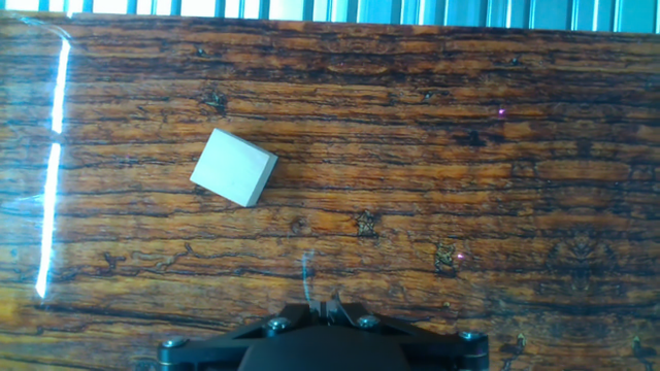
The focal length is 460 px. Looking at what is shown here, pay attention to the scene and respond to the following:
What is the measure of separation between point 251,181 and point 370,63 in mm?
155

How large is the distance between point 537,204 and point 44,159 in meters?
0.447

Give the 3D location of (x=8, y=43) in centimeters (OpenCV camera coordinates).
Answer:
(-29.4, -12.5, 42.2)

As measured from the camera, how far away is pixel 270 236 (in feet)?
1.388

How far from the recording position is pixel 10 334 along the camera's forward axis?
420 mm

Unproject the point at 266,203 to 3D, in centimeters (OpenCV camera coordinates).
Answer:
(-6.1, 2.0, 42.3)

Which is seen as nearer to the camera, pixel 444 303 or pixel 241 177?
pixel 241 177

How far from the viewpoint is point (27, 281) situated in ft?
1.382

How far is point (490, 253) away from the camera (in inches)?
16.68

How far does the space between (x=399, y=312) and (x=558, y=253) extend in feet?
0.504

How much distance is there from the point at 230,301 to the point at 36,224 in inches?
7.39

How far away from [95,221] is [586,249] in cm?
44.4

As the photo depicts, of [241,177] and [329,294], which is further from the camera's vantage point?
[329,294]

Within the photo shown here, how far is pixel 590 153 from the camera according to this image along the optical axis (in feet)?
1.393

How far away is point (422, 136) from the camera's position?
424 millimetres

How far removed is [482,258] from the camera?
0.424m

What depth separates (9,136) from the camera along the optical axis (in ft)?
1.384

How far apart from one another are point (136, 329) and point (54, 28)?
0.282 metres

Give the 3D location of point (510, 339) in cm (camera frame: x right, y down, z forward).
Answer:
(16.1, 14.3, 42.4)

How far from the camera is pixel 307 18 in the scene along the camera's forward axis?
0.425m

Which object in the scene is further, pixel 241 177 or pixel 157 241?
pixel 157 241
